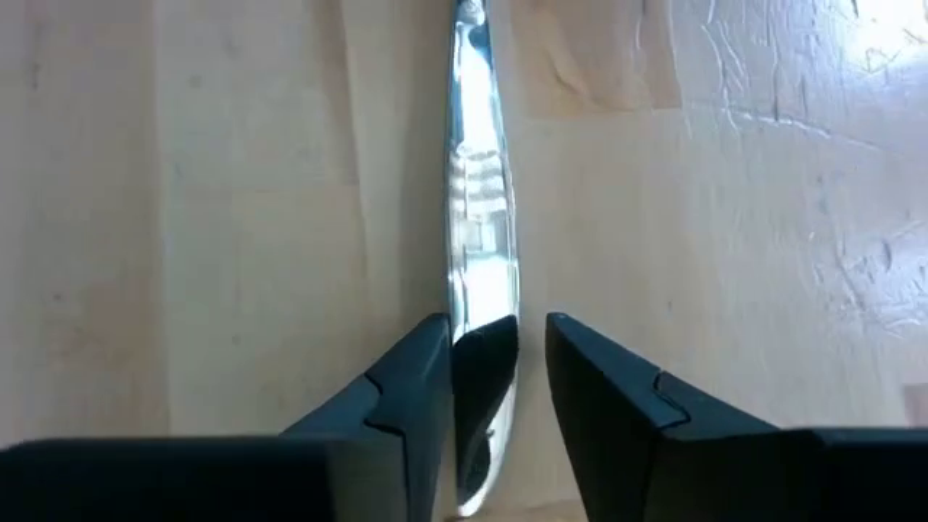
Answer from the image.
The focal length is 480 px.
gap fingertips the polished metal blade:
1.3 inches.
